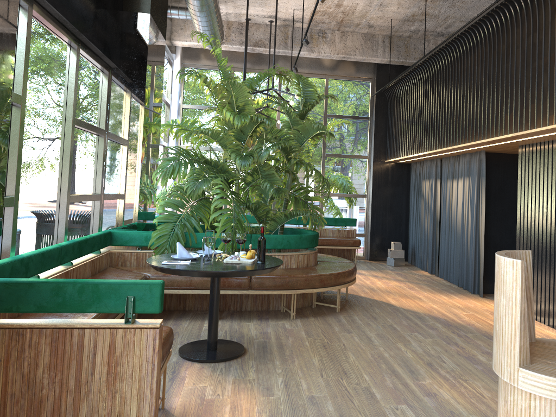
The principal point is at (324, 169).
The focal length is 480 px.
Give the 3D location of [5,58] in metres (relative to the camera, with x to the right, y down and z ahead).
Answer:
(-1.55, -0.54, 2.34)

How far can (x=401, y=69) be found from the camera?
10070 mm

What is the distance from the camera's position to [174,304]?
524cm

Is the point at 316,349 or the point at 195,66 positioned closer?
the point at 316,349

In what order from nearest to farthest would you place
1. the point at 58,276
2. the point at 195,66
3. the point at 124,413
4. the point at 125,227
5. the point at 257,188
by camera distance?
the point at 124,413 < the point at 58,276 < the point at 125,227 < the point at 257,188 < the point at 195,66

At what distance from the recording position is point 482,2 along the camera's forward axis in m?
7.63

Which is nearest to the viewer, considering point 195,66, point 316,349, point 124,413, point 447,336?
point 124,413

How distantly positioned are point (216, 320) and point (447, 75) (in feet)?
16.1

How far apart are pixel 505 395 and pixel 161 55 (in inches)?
222

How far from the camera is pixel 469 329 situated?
16.3ft

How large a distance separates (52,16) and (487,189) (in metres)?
5.70

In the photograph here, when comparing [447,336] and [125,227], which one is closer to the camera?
[447,336]

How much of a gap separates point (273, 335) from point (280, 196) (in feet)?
5.25

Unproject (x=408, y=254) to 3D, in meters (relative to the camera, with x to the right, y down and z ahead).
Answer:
(1.70, 1.71, 9.72)

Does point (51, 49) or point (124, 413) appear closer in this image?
point (124, 413)

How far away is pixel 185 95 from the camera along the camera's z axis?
9.61 m

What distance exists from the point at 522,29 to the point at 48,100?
459cm

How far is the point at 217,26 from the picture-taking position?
6.68 m

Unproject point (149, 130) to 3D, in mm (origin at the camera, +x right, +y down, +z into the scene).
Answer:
(-2062, -464, 5679)

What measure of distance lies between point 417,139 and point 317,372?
522 centimetres

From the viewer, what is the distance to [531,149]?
570 cm

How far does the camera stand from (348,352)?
13.4ft

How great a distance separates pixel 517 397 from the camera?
6.13ft
